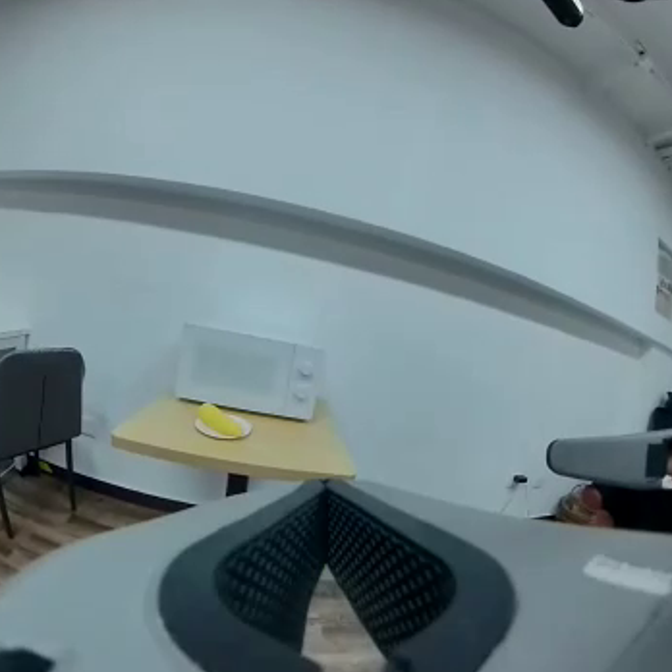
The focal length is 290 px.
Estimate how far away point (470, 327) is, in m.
1.29
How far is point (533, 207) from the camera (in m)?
1.10
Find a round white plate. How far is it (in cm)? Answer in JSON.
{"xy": [244, 423], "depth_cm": 81.0}
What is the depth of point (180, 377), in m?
0.88
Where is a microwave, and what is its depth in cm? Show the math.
Location: (240, 371)
Edges: (180, 360), (320, 387)
Span in the image = √((320 − 180)² + (387 − 360)²) = 143 px
Real span ≈ 45.7 cm
Distance from the camera = focal length × real span / span in the image = 290 × 45.7 / 143 = 92.7 cm
